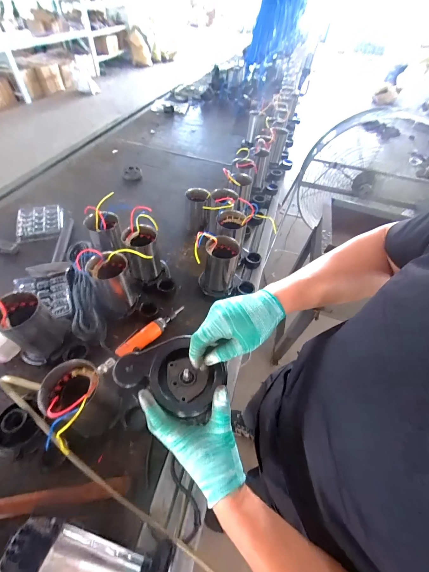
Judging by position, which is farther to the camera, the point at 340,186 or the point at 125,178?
the point at 340,186

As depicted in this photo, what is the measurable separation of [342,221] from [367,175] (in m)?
0.461

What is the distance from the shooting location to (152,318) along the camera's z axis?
2.248 feet

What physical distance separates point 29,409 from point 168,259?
1.713 ft

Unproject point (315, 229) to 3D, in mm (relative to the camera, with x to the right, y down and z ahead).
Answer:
(534, -300, 1293)

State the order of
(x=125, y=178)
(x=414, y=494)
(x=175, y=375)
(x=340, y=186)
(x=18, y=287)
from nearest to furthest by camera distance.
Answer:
1. (x=414, y=494)
2. (x=175, y=375)
3. (x=18, y=287)
4. (x=125, y=178)
5. (x=340, y=186)

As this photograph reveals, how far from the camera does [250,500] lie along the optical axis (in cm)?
30.4

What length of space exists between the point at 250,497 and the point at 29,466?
448mm

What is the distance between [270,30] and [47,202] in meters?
1.773

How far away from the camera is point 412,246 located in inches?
11.78

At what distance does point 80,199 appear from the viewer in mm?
1150

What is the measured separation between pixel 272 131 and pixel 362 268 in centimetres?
96.2

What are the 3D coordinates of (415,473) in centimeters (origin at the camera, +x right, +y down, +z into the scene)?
(15.1, 14.1, 18.5)

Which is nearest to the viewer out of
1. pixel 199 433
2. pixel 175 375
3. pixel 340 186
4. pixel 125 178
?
pixel 199 433

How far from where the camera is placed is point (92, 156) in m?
1.167

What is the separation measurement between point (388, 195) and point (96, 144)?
1657mm

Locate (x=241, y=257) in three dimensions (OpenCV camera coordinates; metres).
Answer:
(0.093, -0.096, 0.837)

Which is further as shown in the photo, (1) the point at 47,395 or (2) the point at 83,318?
(2) the point at 83,318

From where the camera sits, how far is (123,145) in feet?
4.167

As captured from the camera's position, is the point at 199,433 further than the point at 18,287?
No

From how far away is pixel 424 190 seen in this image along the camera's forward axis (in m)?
1.425

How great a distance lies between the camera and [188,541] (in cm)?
42.1

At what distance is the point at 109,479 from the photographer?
452 mm
